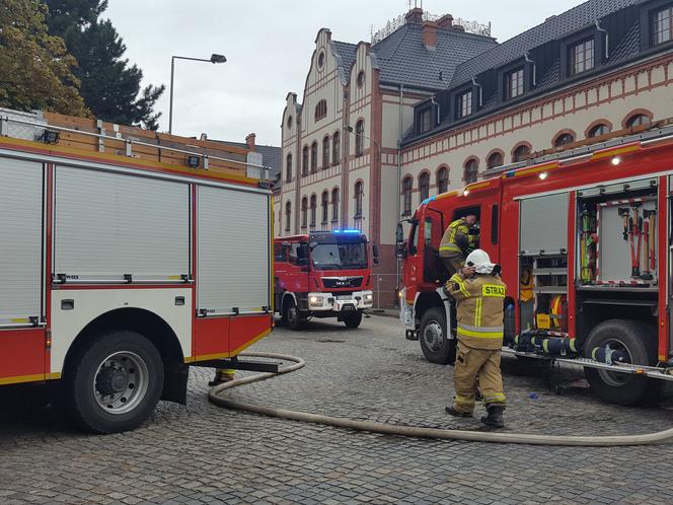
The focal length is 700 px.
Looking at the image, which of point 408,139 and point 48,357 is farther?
point 408,139

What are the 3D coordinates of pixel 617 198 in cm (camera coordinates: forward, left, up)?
(817, -330, 64)

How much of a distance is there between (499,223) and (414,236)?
278cm

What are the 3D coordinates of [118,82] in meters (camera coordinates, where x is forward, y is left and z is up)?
(29.20, 9.15, 7.11)

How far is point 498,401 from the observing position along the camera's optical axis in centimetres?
684

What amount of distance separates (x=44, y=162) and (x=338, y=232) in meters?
13.5

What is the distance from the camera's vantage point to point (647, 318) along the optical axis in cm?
795

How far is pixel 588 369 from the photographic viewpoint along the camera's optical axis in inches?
336

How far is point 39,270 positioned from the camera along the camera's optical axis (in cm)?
593

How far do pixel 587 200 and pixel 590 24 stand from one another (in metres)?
17.0

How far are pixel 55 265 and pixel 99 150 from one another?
119 centimetres

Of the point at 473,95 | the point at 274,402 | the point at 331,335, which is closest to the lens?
the point at 274,402

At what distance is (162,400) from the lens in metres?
7.27

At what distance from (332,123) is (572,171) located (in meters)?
29.8

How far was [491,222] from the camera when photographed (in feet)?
34.2

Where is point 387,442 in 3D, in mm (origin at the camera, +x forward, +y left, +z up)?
(6285, -461, -1713)

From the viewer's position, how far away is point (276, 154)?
64.4 meters

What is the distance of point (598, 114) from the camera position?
22109 mm

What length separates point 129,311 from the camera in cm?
672

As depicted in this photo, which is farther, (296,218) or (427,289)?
(296,218)

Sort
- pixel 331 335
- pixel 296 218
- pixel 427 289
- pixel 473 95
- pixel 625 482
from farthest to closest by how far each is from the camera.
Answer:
pixel 296 218, pixel 473 95, pixel 331 335, pixel 427 289, pixel 625 482

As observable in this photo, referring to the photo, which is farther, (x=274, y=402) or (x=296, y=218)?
(x=296, y=218)

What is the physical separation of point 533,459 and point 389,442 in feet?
4.16
